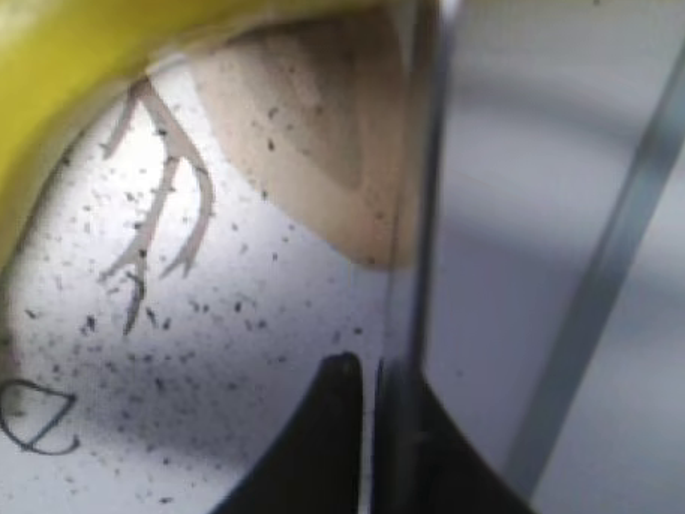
### Camera distance of the thin blade near (418, 182)?
Options: 0.07 m | 0.14 m
0.14 m

### The spot at (311, 273): more than 0.25 m from the lens or not?
Options: Yes | No
No

### So how far away from us is the banana near (38, 44) in this picture?
Options: 0.30 m | 0.17 m | 0.10 m | 0.52 m
0.10 m

